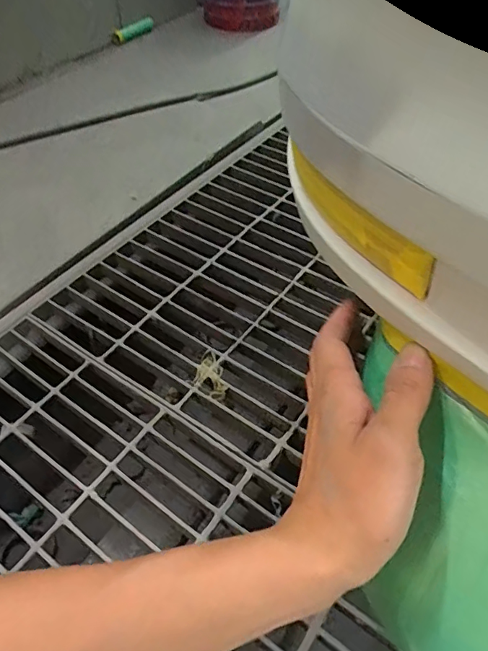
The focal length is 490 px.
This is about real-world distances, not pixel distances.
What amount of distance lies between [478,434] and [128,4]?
5.802ft

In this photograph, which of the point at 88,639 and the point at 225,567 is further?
the point at 225,567

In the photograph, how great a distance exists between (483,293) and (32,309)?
73.4 centimetres

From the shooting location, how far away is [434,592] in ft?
0.858

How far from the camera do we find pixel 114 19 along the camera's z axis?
57.24 inches

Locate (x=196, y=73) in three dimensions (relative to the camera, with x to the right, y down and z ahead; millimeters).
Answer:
(-168, -895, 1731)

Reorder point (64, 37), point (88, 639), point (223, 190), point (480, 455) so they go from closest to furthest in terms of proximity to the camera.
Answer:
point (88, 639), point (480, 455), point (223, 190), point (64, 37)

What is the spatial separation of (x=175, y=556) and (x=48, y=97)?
1418mm

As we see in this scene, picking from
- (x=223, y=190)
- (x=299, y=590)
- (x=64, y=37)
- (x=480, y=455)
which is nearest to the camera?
(x=299, y=590)

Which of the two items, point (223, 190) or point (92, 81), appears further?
point (92, 81)

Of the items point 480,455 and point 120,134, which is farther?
point 120,134

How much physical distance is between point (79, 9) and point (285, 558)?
157.8cm

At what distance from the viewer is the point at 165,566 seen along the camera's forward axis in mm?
222

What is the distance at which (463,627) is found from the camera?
9.81 inches

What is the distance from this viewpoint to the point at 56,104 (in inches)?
53.30

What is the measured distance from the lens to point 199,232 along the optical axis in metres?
1.048

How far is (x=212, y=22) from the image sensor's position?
168.7cm

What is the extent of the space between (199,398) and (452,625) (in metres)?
0.484

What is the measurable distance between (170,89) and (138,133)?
664 millimetres

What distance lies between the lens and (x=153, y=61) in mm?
1610

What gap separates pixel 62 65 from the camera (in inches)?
53.36

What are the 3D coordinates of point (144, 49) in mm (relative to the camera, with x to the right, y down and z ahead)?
(-323, -892, 1577)

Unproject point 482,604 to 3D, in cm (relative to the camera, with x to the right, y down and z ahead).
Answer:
(11.9, 13.9, 24.4)
